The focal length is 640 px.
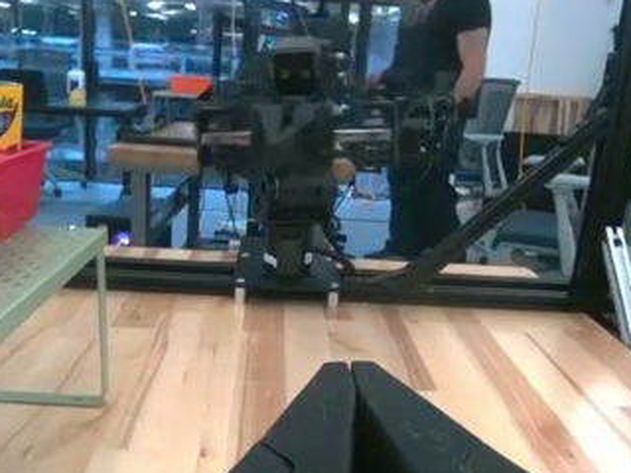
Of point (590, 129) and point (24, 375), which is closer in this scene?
point (24, 375)

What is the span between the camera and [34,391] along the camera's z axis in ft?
1.63

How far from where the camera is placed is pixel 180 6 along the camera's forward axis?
3542 mm

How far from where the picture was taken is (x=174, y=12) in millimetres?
3551

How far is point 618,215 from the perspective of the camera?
0.74 metres

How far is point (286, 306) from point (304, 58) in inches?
11.16

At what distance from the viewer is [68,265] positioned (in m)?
0.39

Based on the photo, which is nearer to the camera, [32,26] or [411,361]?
[411,361]

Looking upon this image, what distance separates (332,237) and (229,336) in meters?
0.19

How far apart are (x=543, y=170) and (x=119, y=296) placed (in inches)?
19.80

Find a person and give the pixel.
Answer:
[440, 54]

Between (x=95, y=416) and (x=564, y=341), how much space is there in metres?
0.49

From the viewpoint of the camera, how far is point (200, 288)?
760mm

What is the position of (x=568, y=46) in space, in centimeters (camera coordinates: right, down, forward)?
(148.1, -110.9, 385.3)

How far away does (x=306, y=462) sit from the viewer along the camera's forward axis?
0.223 ft

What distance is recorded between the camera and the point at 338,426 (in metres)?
0.08

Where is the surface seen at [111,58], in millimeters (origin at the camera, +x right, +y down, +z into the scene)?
(-1140, -989, 3586)

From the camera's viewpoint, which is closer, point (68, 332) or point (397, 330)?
point (68, 332)
